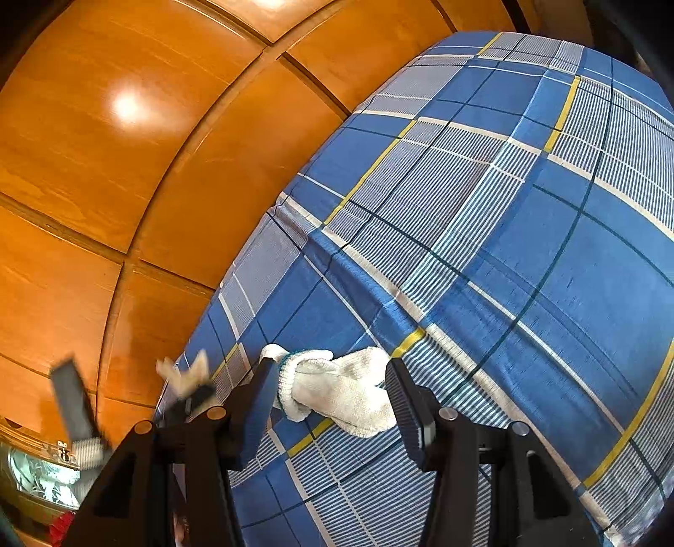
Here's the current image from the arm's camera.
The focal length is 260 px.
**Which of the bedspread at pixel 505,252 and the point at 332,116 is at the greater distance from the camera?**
the point at 332,116

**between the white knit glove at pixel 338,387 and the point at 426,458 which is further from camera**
the white knit glove at pixel 338,387

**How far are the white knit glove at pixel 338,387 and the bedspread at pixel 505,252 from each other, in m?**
0.15 m

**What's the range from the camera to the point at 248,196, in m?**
0.37 m

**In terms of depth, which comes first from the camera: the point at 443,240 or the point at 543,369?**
the point at 543,369

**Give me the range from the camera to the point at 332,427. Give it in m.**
0.18 m

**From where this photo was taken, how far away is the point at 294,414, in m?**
0.18 m

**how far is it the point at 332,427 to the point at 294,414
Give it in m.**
0.03 m

